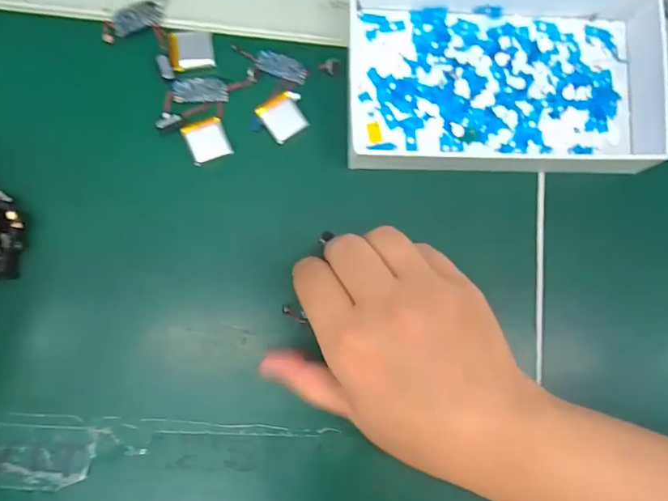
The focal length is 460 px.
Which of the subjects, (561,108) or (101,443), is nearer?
(101,443)

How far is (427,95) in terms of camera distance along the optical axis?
27.6cm

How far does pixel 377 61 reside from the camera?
0.911 ft

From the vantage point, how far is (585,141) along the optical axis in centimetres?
28.0

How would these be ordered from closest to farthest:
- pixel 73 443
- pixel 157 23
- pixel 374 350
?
pixel 374 350 < pixel 73 443 < pixel 157 23

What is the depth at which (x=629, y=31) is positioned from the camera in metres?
0.290

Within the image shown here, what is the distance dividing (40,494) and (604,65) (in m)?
0.395

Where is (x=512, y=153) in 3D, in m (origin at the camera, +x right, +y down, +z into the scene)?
(0.105, -0.056, 0.276)

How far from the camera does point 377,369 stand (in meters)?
0.179

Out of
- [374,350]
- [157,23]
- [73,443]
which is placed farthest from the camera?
[157,23]

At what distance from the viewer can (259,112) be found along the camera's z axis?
0.260m

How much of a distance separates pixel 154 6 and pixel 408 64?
148 mm

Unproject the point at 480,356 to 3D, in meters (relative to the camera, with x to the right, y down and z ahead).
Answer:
(0.060, 0.044, 0.185)

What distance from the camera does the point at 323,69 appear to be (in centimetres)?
27.4

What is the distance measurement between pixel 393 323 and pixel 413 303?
0.012 m

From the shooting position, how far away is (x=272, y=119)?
26.2 cm

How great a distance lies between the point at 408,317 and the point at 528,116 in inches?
6.55

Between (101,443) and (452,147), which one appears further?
(452,147)

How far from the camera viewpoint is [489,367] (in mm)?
185

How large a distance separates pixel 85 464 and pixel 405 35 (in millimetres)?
294

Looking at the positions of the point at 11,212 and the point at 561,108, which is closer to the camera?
the point at 11,212

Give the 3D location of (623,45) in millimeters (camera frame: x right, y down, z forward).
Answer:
(175, -122, 292)

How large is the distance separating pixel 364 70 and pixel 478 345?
173 millimetres
